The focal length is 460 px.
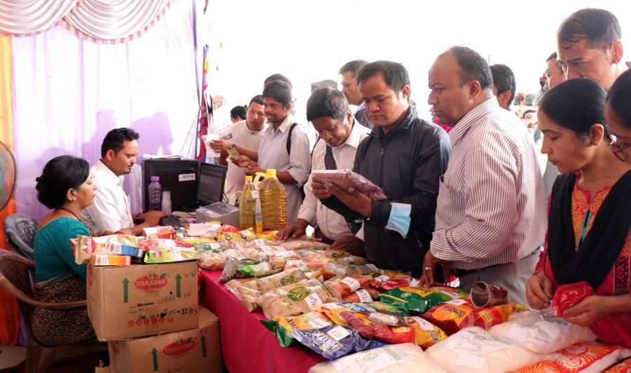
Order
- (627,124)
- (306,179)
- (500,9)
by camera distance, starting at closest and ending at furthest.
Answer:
(627,124), (306,179), (500,9)

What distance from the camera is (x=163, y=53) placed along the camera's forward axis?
506cm

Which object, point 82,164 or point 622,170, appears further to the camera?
point 82,164

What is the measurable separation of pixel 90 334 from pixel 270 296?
1.43 m

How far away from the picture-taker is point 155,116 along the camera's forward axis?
5.05 m

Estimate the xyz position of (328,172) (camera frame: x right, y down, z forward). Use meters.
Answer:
(0.06, -0.06, 1.96)

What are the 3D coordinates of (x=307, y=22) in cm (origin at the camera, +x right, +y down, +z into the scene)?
(-13, -258, 717)

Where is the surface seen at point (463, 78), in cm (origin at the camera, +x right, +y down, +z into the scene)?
(57, -41, 175)

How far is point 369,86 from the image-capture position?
212 centimetres

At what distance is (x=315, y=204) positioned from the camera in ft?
9.89

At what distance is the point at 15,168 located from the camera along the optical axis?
3514 millimetres

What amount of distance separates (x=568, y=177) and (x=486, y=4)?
3.63 m

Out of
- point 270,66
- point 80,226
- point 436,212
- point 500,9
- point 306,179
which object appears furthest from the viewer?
point 270,66

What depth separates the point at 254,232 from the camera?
2922 millimetres

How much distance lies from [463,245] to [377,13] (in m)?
5.38

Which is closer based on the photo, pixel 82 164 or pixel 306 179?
pixel 82 164

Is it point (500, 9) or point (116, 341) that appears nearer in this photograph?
point (116, 341)

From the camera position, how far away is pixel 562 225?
4.34 feet

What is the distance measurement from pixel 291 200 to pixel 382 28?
356cm

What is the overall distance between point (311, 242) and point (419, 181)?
2.69 ft

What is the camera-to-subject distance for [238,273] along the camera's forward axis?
197 cm

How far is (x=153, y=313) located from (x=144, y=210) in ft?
8.07

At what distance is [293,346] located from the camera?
4.22 ft
